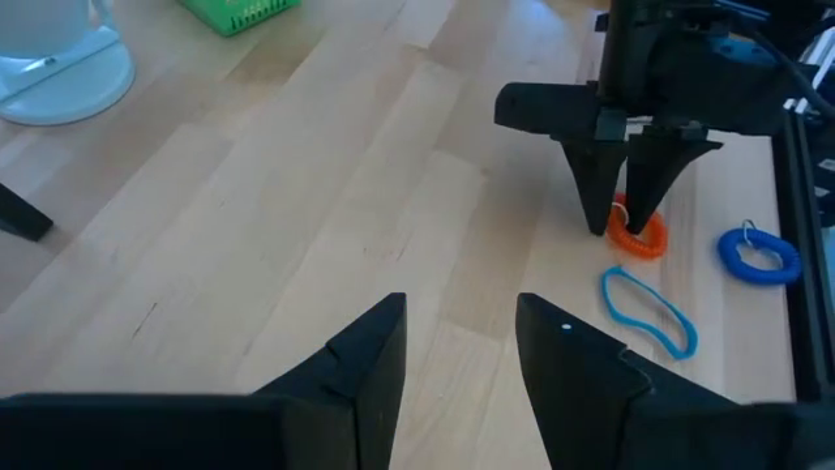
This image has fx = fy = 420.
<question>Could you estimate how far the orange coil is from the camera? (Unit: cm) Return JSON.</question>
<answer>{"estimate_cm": 31}</answer>
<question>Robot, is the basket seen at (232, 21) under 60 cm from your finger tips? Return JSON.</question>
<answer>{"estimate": true}</answer>
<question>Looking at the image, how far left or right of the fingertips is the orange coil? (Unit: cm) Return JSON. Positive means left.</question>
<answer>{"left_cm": -15}</answer>
